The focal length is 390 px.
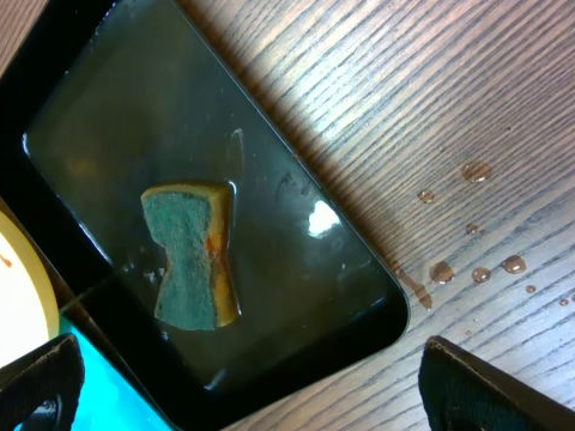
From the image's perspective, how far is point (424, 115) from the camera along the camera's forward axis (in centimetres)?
21.3

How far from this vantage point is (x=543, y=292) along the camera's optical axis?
221mm

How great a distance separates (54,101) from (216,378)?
239 mm

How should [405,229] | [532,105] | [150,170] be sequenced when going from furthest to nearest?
[150,170] > [405,229] > [532,105]

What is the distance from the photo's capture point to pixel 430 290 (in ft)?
0.77

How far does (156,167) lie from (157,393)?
6.31 inches

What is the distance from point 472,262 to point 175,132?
0.20m

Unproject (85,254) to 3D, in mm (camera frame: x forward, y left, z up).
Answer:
(279, 152, -29)

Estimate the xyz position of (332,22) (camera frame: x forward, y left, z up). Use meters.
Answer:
(0.213, -0.024, 0.105)

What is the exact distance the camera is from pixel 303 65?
0.22m

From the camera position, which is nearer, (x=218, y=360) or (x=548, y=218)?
(x=548, y=218)

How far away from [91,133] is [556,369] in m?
0.32

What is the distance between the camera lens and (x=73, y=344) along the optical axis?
8.8 centimetres

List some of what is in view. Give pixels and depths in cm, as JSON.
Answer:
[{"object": "yellow-green sponge", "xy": [191, 254], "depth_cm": 23.8}]

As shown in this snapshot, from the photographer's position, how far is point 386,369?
25.5cm

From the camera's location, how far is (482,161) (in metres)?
0.21

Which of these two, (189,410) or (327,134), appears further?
(189,410)

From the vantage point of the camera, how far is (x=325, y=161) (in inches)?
9.13
